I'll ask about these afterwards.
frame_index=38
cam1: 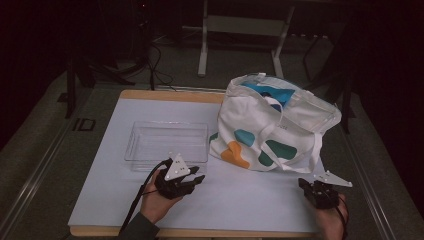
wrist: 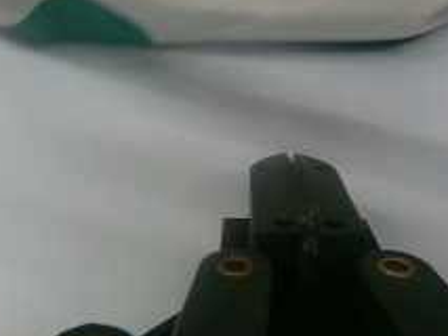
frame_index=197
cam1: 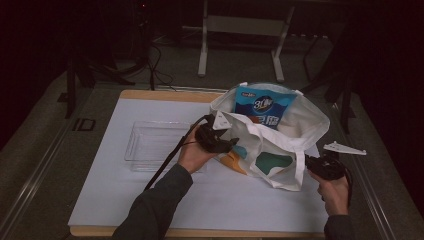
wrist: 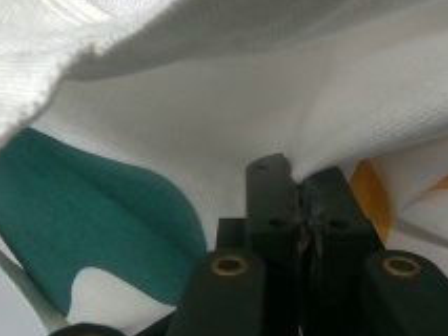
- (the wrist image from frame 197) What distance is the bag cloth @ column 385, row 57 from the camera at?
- Approx. 10.1 cm.
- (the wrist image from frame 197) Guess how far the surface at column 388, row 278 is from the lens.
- Approx. 6.7 cm.
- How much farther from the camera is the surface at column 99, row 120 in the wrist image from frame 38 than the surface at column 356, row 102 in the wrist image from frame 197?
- 5.5 cm.
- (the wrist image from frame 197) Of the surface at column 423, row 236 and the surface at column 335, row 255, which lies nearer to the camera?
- The surface at column 335, row 255.
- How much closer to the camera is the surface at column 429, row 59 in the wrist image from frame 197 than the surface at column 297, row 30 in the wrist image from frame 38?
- 6.6 cm.
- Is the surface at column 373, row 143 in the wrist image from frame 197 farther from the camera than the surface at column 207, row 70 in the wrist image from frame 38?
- No.
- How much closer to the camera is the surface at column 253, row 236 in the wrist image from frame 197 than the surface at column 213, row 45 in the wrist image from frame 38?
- 9.7 cm.
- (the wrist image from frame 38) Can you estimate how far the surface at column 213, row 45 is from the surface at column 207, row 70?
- Approx. 1.3 cm.
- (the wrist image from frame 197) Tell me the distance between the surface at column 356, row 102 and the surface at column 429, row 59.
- Approx. 1.8 cm.
